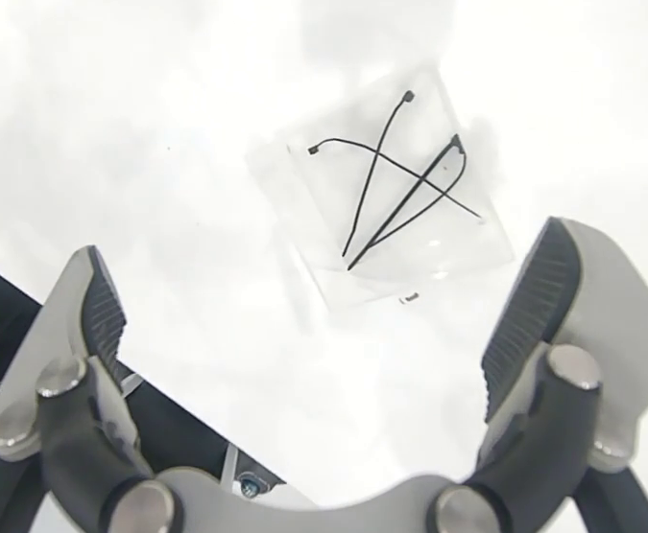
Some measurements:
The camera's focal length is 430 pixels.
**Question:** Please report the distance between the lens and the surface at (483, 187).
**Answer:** 21.5 cm

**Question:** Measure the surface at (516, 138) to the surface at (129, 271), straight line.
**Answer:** 26.1 cm

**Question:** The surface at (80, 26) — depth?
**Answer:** 22.1 cm

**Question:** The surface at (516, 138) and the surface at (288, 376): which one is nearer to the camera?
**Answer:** The surface at (516, 138)

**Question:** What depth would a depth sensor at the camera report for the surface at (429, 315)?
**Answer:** 26.0 cm

